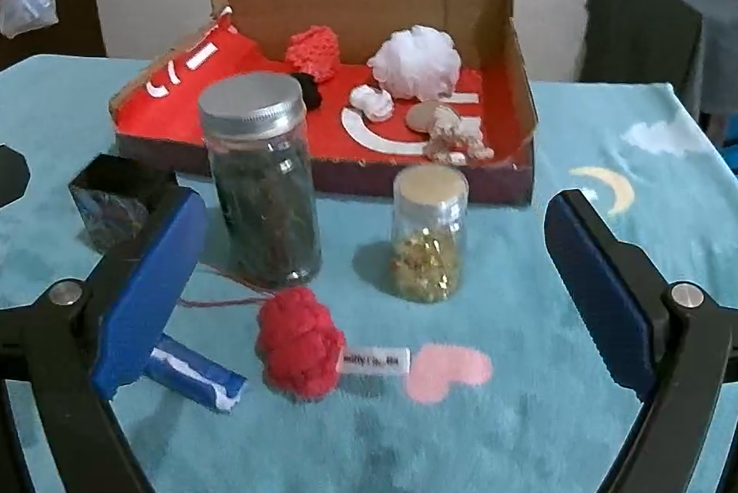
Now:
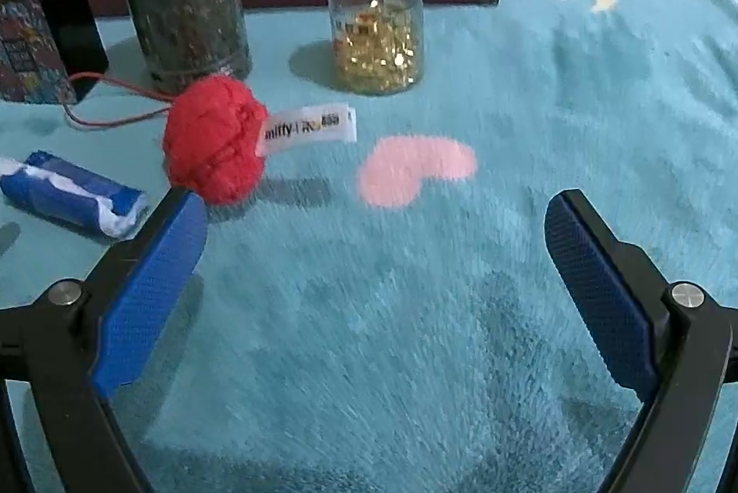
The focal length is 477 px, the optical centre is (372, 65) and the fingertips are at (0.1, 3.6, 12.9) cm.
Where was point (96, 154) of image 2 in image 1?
[200, 333]
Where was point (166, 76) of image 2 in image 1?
[251, 267]
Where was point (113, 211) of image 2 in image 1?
[226, 395]
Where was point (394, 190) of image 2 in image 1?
[430, 390]
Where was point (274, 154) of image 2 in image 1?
[348, 370]
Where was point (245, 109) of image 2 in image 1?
[329, 336]
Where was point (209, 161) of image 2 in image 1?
[302, 373]
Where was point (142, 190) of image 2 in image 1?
[246, 376]
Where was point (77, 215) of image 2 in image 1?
[196, 393]
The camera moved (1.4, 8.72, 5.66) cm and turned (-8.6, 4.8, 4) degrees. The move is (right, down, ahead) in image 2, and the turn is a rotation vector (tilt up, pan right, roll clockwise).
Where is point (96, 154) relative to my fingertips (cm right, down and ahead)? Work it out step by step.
Same point in image 1: (200, 333)
Lens distortion: too large to triangulate
Estimated depth: about 19.2 cm
Right of the camera: about -12.8 cm
Down from the camera: about 4.2 cm
From the fingertips = (right, down, depth) - fingertips = (-12.8, 4.2, 19.2) - (0.1, 3.6, 12.9) = (-12.9, 0.6, 6.3) cm
Between the fingers? no
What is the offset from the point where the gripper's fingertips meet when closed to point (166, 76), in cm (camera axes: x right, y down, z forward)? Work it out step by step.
Same point in image 1: (251, 267)
Lens distortion: too large to triangulate
Estimated depth: about 22.3 cm
Right of the camera: about -10.4 cm
Down from the camera: about 0.6 cm
From the fingertips = (right, down, depth) - fingertips = (-10.4, 0.6, 22.3) - (0.1, 3.6, 12.9) = (-10.5, -3.0, 9.4) cm
Between the fingers? no
